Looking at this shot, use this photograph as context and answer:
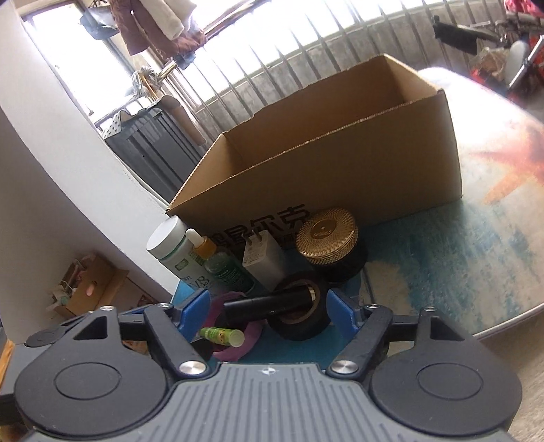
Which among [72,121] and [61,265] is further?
[61,265]

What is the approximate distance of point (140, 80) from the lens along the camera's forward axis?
5.390 ft

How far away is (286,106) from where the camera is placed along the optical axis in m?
0.38

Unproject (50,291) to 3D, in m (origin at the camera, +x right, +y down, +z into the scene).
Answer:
(-1.148, 0.348, 0.950)

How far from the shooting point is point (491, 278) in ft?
0.45

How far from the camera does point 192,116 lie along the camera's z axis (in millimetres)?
1949

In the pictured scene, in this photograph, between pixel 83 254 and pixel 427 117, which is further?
pixel 83 254

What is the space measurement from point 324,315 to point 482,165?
0.23m

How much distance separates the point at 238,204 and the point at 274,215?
3.6cm

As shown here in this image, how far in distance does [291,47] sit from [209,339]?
169.8 cm

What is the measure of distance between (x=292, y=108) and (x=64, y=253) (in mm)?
1369

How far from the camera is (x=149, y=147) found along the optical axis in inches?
44.58

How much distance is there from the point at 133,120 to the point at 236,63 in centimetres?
87.6

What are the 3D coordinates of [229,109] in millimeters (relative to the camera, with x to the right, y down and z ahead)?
(-319, -848, 1842)

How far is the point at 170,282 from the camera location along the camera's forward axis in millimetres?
1026

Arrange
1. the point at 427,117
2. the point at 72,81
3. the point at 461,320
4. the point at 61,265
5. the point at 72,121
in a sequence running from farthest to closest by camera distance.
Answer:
the point at 72,81 → the point at 61,265 → the point at 72,121 → the point at 427,117 → the point at 461,320

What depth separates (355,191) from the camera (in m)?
0.22

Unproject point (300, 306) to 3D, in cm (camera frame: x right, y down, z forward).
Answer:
(2.3, 6.9, 20.5)

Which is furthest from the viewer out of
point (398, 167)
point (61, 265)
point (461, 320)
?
point (61, 265)

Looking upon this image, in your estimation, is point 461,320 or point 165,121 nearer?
point 461,320

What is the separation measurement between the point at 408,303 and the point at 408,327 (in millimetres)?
113

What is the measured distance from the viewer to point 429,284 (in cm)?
16.9

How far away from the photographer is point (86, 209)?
77.1 cm
